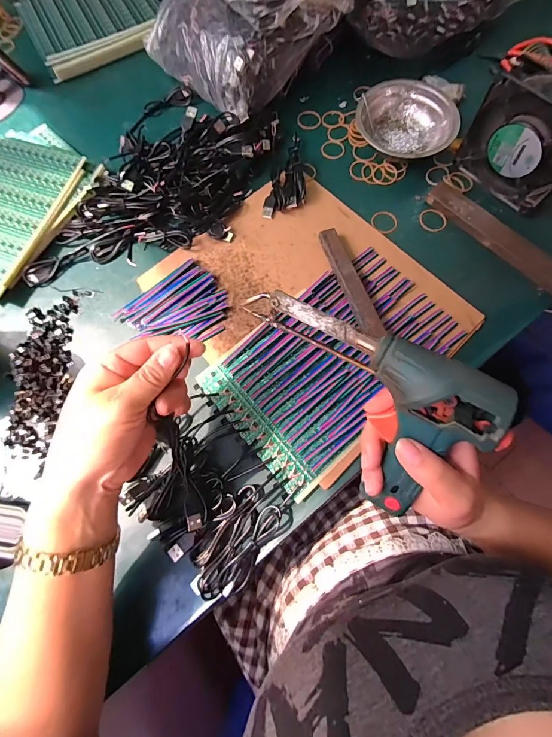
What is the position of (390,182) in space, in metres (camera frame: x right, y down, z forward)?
(0.155, -0.250, 0.424)

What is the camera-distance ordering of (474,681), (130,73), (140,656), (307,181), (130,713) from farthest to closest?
1. (130,713)
2. (130,73)
3. (307,181)
4. (140,656)
5. (474,681)

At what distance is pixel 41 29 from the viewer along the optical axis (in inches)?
19.40

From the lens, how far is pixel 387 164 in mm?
427

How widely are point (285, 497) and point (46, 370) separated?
0.296 meters

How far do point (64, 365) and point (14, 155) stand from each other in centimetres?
30.3

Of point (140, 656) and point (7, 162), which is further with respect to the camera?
point (7, 162)

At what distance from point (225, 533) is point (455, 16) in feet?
2.378

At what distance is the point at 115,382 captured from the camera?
245 mm

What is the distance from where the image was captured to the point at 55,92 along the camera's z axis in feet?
1.638

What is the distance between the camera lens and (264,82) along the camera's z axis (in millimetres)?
423

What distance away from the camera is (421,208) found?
0.411m

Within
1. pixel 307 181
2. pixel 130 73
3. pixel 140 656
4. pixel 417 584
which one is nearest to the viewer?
pixel 417 584

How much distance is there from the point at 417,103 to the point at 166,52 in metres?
0.366

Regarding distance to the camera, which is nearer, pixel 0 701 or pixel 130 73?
pixel 0 701

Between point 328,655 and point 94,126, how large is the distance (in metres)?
0.667

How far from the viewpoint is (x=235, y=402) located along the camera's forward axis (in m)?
0.364

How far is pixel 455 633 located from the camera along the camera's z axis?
0.666 feet

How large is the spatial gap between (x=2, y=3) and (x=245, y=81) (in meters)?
0.539

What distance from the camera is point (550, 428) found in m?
1.008

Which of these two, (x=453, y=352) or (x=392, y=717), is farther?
(x=453, y=352)

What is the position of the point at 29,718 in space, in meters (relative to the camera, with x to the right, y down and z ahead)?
(-0.156, 0.221, 0.243)

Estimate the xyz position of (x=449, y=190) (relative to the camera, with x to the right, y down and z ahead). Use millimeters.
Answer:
(221, -227, 400)
